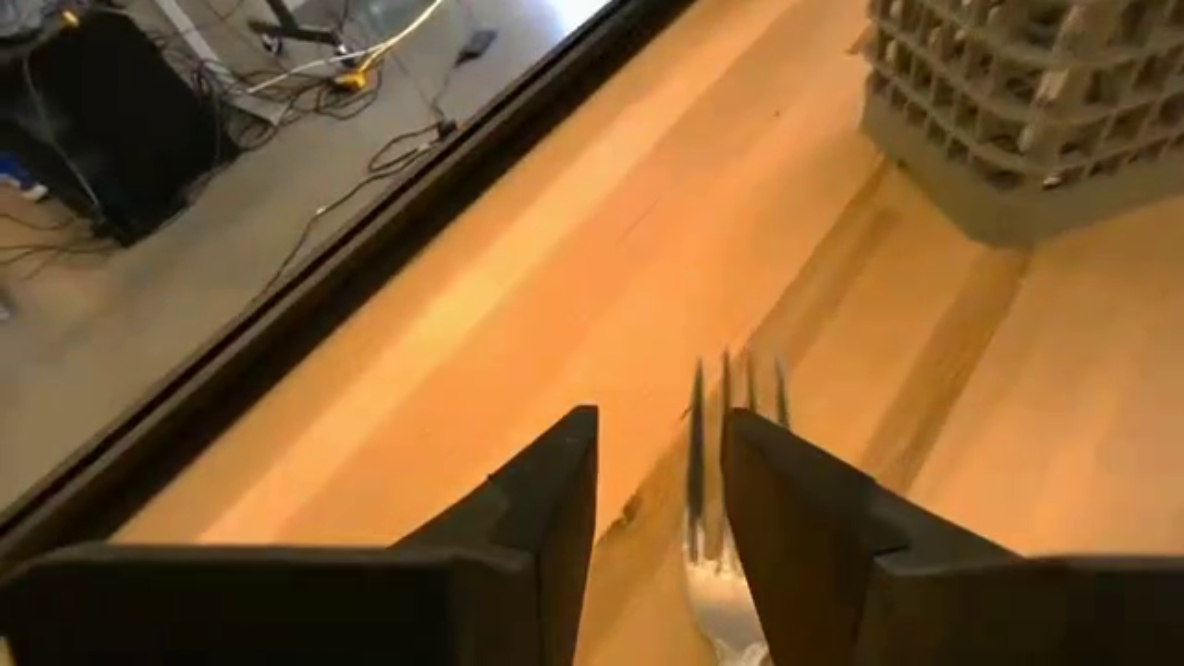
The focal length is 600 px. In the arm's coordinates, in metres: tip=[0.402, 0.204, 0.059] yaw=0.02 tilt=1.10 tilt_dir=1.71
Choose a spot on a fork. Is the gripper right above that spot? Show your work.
Fork: at (716, 583)
Going straight down, the gripper lands at: (695, 571)
Gap right in the picture ≈ 0.005 m
Gap up in the picture ≈ -0.003 m
Picture right, in the arm's axes = (cos(yaw), sin(yaw)) = (cos(0.02), sin(0.02)) = (1.000, 0.020)
Picture up, in the arm's axes = (-sin(yaw), cos(yaw)) = (-0.020, 1.000)
Move = gap right × picture right + gap up × picture up = 0.005 × (1.000, 0.020) + (-0.003) × (-0.020, 1.000) = (0.005, -0.003) m
New position = tip + move = (0.402, 0.204) + (0.005, -0.003) = (0.407, 0.201) m
Length of the move = √(0.005² + (-0.003)²) = 0.006 m
Lined up (within 0.02 m)? 0.006 < 0.02, so yes
